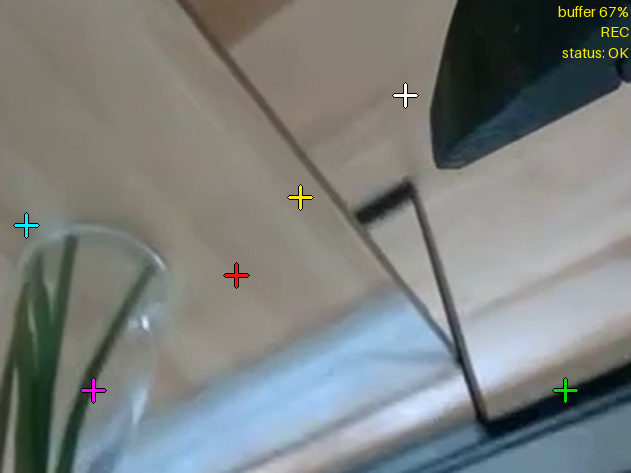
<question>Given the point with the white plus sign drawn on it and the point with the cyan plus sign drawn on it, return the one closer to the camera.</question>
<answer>The point with the cyan plus sign drawn on it.</answer>
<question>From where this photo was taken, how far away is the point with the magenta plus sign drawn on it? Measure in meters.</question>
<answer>Roughly 0.20 m.</answer>
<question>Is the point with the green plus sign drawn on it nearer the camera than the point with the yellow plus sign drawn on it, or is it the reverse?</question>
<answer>The point with the yellow plus sign drawn on it.</answer>
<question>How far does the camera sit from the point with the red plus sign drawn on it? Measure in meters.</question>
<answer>Roughly 0.26 m.</answer>
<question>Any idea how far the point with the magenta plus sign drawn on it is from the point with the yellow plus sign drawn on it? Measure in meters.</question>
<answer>Roughly 0.09 m.</answer>
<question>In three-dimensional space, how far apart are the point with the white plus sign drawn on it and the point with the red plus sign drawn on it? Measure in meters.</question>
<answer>Roughly 0.17 m.</answer>
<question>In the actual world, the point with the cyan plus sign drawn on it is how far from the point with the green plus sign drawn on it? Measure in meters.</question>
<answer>Roughly 0.39 m.</answer>
